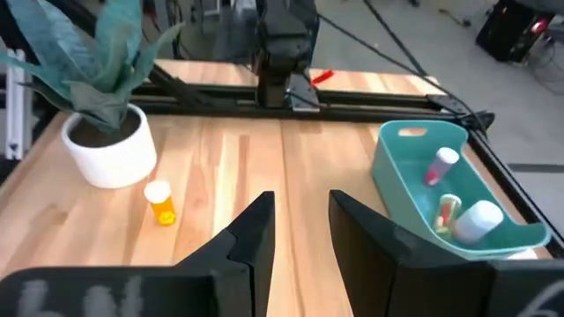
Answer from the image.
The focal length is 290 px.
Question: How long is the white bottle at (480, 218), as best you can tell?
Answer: 6.2 cm

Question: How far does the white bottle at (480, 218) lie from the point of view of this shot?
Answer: 33.4 cm

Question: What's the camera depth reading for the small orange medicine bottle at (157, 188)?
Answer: 31.3 cm

